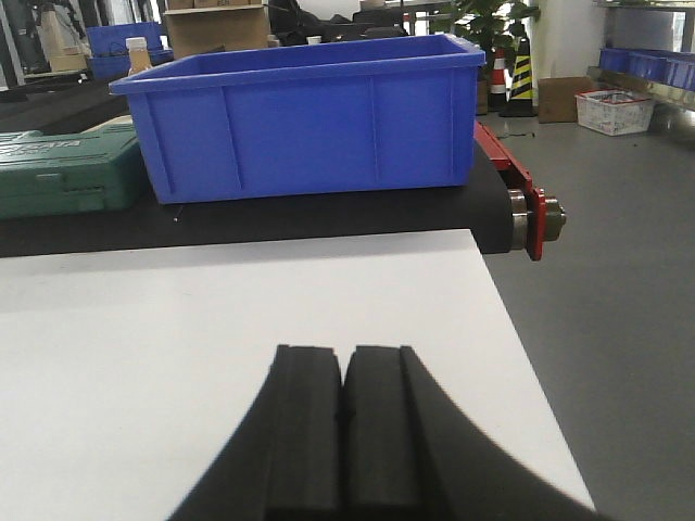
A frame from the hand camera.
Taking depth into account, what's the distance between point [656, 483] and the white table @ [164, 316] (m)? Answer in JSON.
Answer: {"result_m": 1.131}
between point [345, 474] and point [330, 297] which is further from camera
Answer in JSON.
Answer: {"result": "point [330, 297]"}
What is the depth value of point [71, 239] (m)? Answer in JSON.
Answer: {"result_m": 0.752}
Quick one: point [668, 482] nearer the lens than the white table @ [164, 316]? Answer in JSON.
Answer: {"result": false}
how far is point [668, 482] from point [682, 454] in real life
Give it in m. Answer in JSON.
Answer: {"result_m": 0.103}
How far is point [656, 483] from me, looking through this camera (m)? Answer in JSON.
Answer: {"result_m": 1.160}
